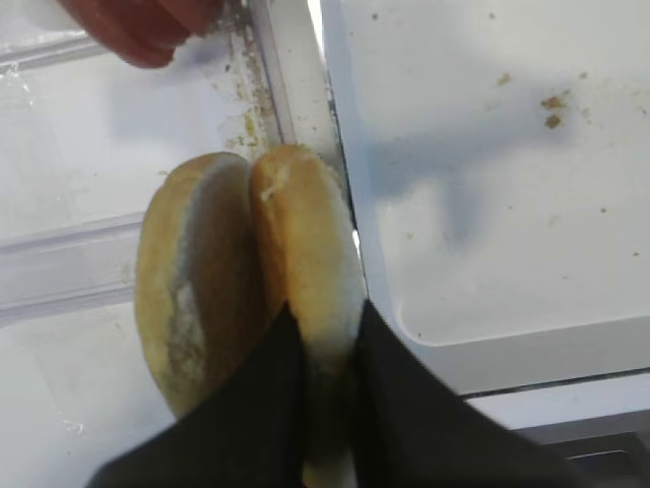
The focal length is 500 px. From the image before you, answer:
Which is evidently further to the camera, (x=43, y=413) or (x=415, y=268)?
(x=43, y=413)

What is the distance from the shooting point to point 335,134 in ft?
0.644

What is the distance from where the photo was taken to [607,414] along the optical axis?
0.744ft

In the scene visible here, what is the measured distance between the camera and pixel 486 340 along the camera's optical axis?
21.6cm

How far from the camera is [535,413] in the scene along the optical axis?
228mm

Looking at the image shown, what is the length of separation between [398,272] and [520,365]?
6.9 cm

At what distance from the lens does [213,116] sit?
19.7 centimetres

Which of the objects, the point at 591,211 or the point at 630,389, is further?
the point at 630,389

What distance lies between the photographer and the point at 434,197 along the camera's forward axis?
200 mm

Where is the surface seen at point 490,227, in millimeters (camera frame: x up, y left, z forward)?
(-3, -66, 203)

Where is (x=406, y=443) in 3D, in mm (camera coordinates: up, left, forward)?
(-27, -10, 61)

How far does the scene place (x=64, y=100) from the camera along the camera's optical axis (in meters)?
0.197

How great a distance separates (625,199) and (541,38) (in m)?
0.072

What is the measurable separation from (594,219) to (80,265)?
214mm

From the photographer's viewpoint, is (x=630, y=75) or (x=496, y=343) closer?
(x=630, y=75)

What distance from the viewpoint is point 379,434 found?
70 mm

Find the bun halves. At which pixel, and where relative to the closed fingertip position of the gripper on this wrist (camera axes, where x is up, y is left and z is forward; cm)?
(310, 255), offset (2.1, 0.4, -2.0)

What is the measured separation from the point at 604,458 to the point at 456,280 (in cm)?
11.6
